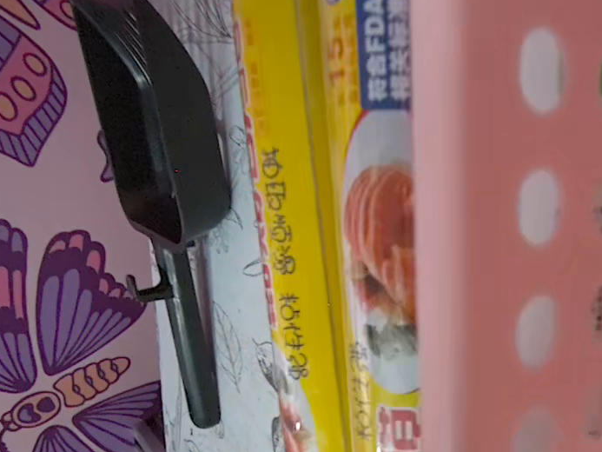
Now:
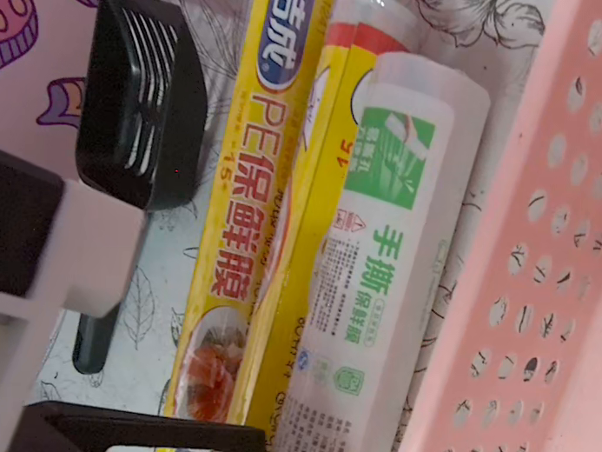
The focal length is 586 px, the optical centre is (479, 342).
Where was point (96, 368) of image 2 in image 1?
[214, 419]
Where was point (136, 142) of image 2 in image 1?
[161, 161]
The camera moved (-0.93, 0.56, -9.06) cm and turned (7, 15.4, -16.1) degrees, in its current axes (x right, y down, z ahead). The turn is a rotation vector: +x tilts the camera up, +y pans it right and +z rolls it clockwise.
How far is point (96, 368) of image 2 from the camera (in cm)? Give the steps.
Match in image 1: (214, 419)
Lens distortion: small
Corrected for the turn = (214, 419) rotated by (-7, -15.4, 16.1) degrees = (-39, 396)
Parallax in x = -39 - 96 = -135 px
Pixels from centre = -39 - 479 = -518 px
Depth = (focal length * move right - pixels from centre * move ahead) / parallax = (586 * (-0.93) - (-518) * (-9.06)) / (-135) = (-544.98 - 4693.08) / (-135) = -5238.06 / (-135) = 38.8 cm
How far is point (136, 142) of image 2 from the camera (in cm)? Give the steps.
Match in image 1: (161, 161)
Lens distortion: small, but non-square pixels can throw off triangulation
Depth ≈ 36.4 cm
